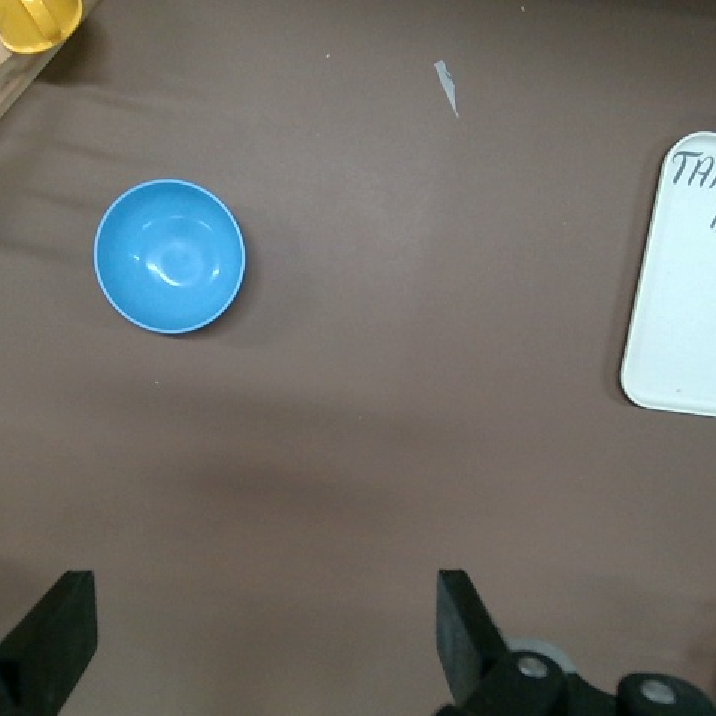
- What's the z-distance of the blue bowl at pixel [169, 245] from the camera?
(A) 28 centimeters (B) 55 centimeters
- (B)
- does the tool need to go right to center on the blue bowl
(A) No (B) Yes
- (A)
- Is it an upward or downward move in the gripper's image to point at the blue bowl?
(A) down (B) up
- (B)
